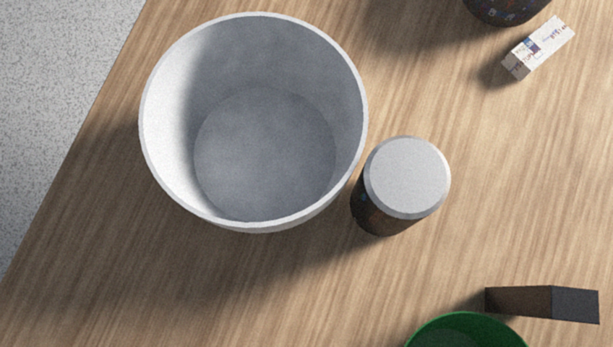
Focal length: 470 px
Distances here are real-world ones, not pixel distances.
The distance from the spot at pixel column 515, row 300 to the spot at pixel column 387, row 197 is 5.6 inches.
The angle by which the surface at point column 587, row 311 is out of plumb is 90 deg.
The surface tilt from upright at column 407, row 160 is 90 deg.
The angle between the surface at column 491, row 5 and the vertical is 4 deg.
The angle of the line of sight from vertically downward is 14 deg.
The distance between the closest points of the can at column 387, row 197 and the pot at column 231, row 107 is 0.2 inches.
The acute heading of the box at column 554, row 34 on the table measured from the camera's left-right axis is 40 deg.
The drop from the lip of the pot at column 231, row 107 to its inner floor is 4.3 inches.
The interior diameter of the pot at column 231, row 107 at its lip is 6.9 inches.
